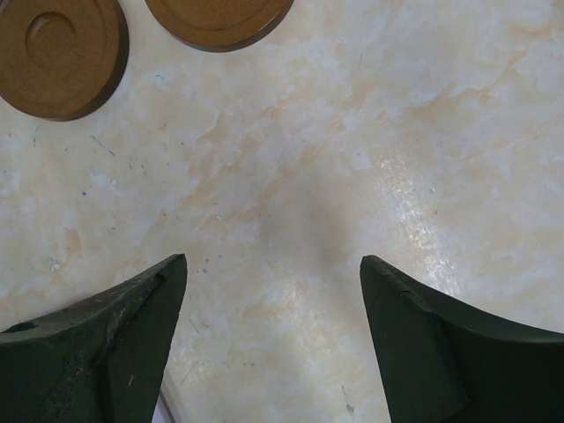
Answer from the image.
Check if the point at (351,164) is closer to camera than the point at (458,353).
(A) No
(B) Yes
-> A
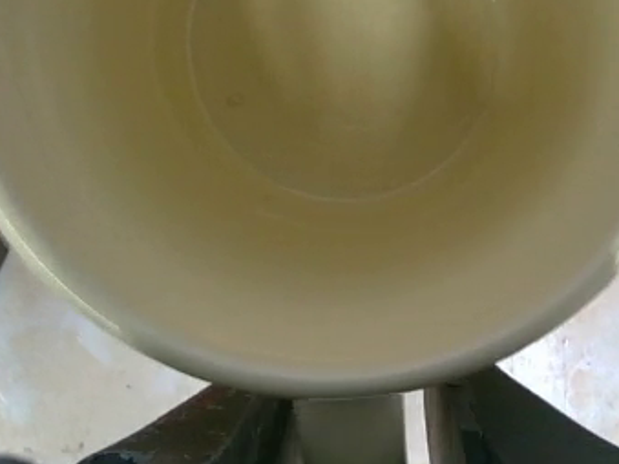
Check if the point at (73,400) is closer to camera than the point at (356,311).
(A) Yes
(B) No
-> B
